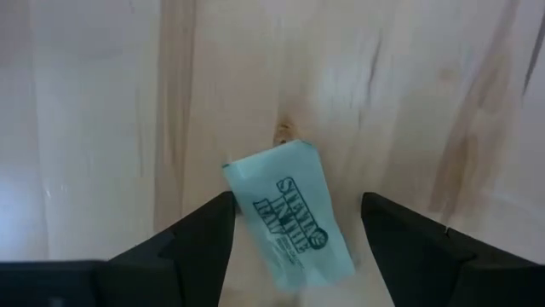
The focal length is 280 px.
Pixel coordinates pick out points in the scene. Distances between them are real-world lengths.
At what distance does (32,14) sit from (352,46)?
11.4cm

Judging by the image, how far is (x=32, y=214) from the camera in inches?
4.61

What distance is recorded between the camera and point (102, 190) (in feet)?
0.373

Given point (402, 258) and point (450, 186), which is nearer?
point (402, 258)

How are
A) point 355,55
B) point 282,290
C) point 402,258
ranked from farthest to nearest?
point 282,290
point 355,55
point 402,258

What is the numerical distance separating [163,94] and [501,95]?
127mm

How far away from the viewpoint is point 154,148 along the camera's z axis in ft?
0.356

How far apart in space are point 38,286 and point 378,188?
105 mm

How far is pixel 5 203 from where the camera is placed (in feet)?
0.380

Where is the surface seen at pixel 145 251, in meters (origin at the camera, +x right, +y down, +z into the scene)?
(-0.029, 0.021, 0.061)

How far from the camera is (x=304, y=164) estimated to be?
106 millimetres

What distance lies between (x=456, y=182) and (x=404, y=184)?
0.068 ft

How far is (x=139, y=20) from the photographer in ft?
0.317

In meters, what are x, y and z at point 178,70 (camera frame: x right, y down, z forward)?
(-0.035, -0.031, 0.101)

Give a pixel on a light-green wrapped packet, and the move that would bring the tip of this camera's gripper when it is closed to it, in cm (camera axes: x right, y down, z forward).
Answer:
(291,216), offset (-0.3, 0.5, 0.2)

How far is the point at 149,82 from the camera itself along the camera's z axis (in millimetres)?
102

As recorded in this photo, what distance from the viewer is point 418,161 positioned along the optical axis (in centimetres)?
10.9

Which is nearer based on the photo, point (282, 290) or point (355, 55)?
point (355, 55)
